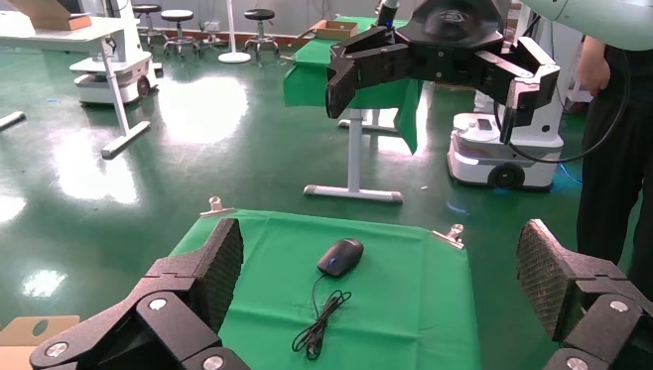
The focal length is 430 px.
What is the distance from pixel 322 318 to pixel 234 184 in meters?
2.054

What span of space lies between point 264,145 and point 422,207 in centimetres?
128.8

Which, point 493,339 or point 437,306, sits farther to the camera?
point 493,339

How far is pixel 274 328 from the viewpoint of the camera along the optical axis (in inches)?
27.77

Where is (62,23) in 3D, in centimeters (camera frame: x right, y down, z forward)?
(-164.2, -100.5, 284.8)

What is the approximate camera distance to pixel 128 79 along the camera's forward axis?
3740mm

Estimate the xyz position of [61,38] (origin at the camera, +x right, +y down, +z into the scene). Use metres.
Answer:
(-1.598, -0.884, 2.755)

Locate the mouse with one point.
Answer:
(340, 257)

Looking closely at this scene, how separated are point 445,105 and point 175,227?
2570 mm

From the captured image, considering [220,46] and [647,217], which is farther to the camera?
[220,46]

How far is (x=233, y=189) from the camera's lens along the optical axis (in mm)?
2625

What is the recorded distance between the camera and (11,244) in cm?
221.3

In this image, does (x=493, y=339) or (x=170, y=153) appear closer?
(x=493, y=339)

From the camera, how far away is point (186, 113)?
3.640 metres

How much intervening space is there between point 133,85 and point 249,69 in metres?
1.280

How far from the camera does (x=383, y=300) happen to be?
0.767 m

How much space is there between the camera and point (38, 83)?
4.212 metres

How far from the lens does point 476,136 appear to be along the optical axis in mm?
2480
